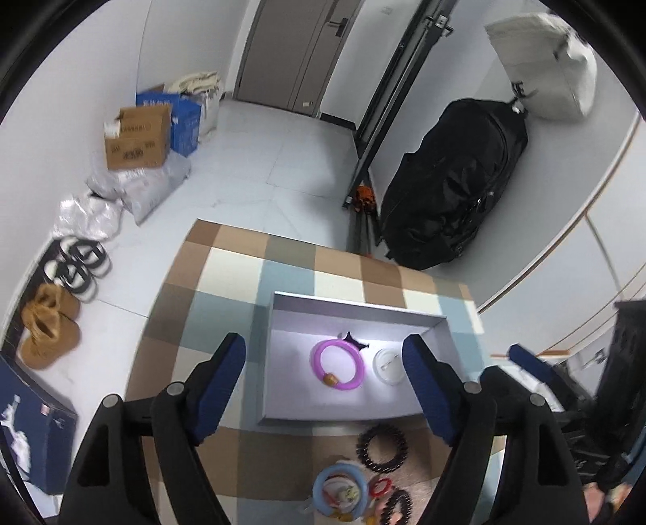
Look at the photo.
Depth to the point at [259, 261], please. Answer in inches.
11.1 inches.
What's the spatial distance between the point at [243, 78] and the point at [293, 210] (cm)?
179.2 centimeters.
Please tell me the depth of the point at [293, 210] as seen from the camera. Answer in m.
1.053 meters.
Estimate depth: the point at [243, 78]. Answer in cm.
169.3 centimeters.
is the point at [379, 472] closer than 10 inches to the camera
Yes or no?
Yes.
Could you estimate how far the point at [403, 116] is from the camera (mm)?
1016 millimeters.
